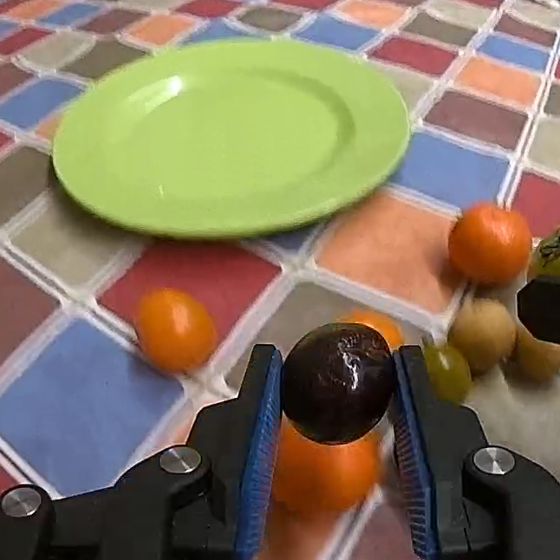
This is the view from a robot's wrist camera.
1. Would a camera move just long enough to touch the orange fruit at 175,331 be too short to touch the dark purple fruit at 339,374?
no
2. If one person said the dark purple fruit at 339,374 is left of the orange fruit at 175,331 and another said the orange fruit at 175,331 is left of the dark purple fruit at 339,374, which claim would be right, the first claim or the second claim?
the second claim
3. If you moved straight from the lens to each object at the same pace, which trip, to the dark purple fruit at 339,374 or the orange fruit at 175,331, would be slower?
the orange fruit
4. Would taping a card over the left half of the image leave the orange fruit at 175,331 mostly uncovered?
no
